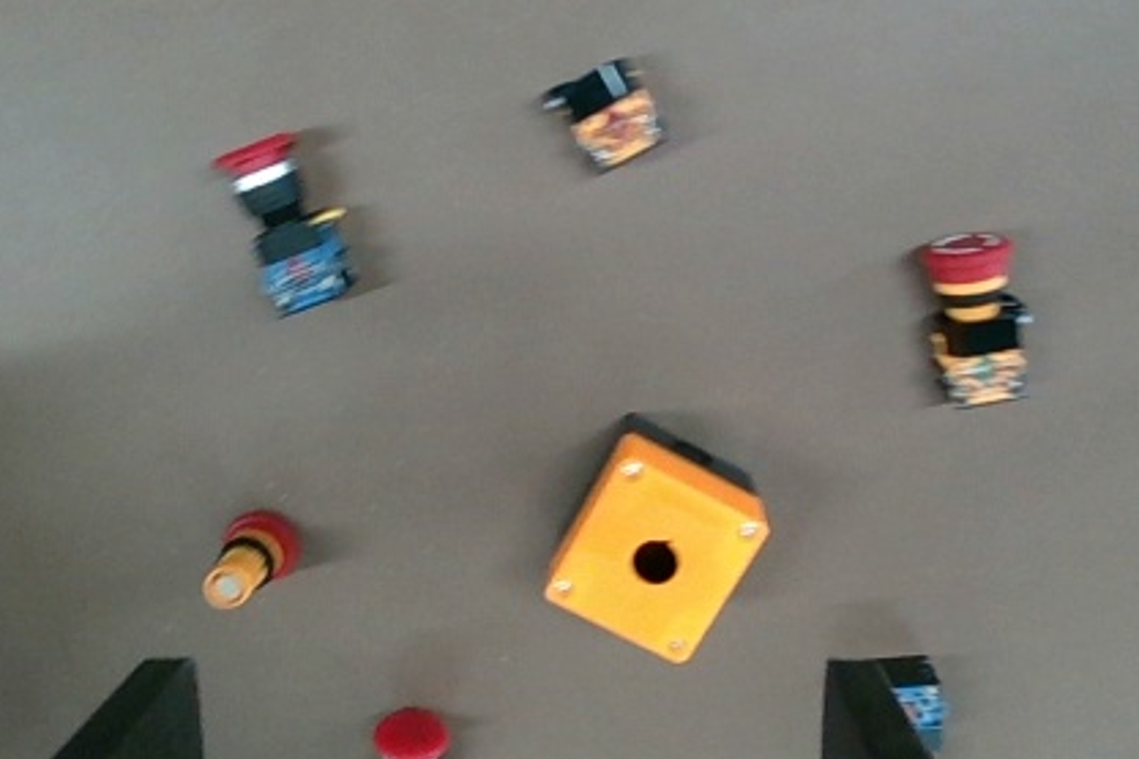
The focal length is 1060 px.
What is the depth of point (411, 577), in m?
0.545
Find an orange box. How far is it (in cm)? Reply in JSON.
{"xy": [667, 528], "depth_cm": 46.5}
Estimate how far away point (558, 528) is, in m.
0.534
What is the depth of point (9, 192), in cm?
50.5
